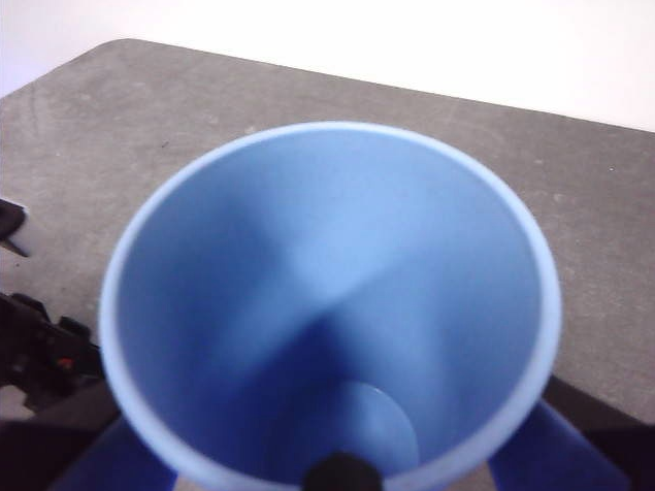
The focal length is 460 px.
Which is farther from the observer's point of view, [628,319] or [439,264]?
[628,319]

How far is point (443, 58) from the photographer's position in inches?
27.42

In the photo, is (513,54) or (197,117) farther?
(197,117)

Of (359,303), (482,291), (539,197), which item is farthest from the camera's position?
(539,197)

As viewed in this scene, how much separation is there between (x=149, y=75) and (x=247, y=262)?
796 mm

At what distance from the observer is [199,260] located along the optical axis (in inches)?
3.99

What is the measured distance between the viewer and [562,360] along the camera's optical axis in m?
0.402

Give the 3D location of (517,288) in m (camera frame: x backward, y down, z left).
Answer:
(-0.082, 0.008, -0.034)

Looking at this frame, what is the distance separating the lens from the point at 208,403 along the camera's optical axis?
103 millimetres

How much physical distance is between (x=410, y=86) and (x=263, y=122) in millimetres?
246

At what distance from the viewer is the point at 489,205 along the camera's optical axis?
0.089 meters

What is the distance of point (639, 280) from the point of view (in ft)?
1.514

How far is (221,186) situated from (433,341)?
0.216ft

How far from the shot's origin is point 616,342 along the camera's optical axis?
41.2 centimetres

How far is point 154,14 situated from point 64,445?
37.64 inches

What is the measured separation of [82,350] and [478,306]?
290mm

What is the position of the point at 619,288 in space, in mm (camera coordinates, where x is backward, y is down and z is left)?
(-455, 42, -287)

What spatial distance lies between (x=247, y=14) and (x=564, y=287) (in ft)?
2.139

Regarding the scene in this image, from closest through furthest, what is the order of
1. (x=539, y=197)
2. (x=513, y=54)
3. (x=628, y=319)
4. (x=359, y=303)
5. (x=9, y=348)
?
(x=359, y=303), (x=9, y=348), (x=628, y=319), (x=539, y=197), (x=513, y=54)

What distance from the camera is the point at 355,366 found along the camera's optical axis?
14.7 centimetres

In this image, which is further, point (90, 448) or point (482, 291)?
point (482, 291)

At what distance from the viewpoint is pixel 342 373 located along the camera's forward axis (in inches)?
5.92

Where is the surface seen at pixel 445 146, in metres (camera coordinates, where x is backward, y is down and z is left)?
(-0.094, -0.020, -0.024)
